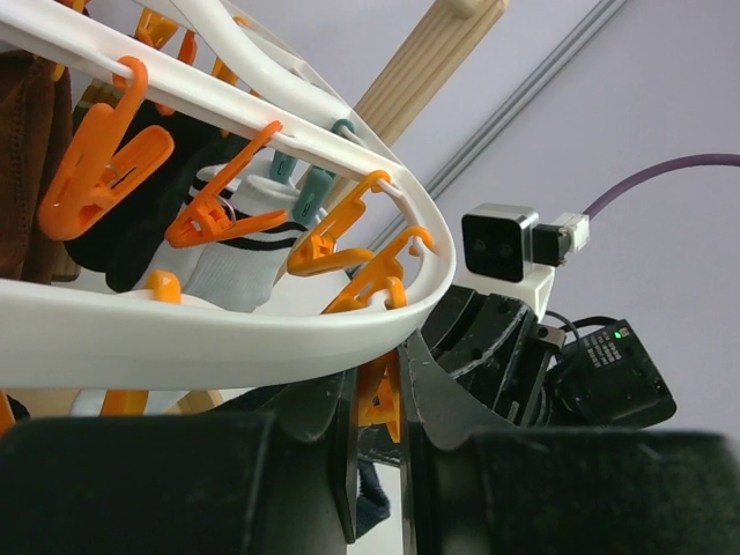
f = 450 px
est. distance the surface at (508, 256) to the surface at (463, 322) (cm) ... 5.0
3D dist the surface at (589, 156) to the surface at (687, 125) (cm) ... 15.1
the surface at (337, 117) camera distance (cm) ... 25.1
